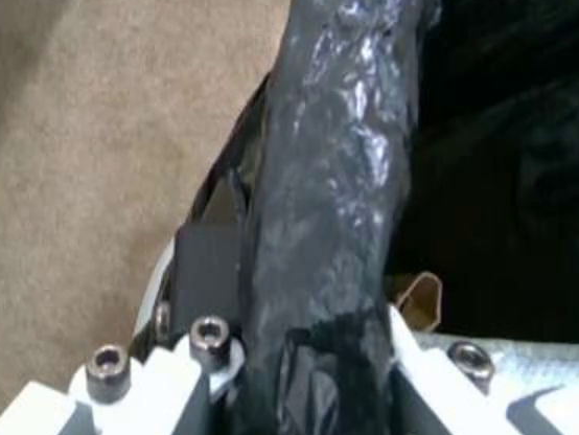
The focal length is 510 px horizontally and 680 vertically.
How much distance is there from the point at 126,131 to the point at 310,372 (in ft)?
2.063

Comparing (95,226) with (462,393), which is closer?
(462,393)

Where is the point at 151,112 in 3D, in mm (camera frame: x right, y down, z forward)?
(-193, -110, 688)

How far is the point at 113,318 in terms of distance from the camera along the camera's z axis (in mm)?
551

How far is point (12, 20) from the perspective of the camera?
648 millimetres

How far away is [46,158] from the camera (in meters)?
0.591

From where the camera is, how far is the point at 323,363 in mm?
81

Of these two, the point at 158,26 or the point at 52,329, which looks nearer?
the point at 52,329

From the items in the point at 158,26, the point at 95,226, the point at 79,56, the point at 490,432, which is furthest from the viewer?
the point at 158,26

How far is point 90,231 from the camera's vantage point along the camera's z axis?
57.9 cm

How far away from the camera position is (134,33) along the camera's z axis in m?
0.733

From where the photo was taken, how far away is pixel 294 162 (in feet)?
0.284

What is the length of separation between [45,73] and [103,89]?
0.257ft

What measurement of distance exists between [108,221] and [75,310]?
0.096 meters

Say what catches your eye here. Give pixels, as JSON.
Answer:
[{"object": "crinkly black bag", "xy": [341, 110]}]

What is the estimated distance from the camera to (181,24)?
0.782 m

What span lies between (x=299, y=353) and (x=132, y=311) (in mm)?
519

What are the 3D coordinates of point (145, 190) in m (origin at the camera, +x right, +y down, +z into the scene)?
(-0.185, -0.026, 0.635)
